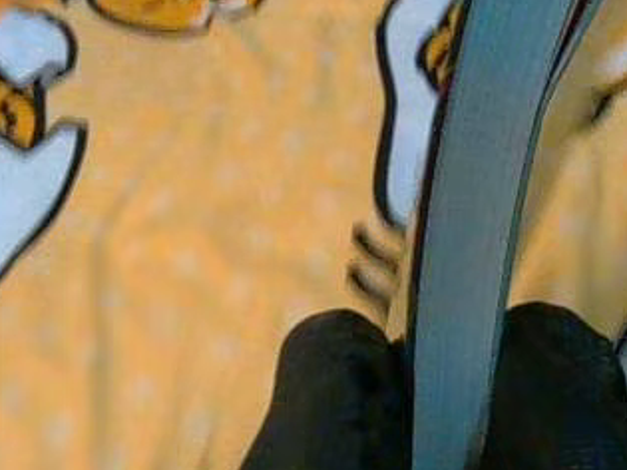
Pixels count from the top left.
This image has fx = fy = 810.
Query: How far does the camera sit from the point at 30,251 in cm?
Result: 32.9 cm
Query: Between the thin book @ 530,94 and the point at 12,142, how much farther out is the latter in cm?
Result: 32.3 cm
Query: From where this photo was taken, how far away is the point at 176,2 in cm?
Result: 47.0 cm
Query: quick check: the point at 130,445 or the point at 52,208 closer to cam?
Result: the point at 130,445
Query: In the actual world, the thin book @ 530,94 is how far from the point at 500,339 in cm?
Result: 2.1 cm
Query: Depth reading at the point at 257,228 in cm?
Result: 31.0 cm
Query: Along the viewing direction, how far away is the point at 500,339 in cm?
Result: 7.1 cm
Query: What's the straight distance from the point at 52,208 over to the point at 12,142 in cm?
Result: 6.2 cm
